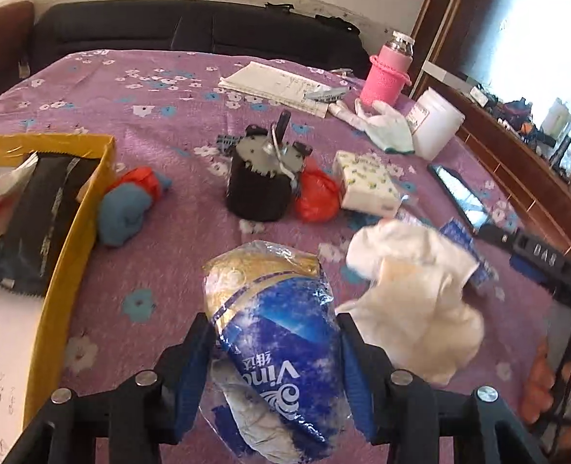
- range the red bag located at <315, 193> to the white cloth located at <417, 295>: 11.8 centimeters
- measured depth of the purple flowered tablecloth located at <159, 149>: 27.5 centimeters
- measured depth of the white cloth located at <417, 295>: 17.4 centimeters
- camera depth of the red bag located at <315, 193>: 24.7 centimeters
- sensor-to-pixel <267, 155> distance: 23.0 centimeters
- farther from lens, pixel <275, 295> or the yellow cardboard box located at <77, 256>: The yellow cardboard box located at <77, 256>
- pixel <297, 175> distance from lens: 22.7 centimeters
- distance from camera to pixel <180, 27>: 112.8 centimeters
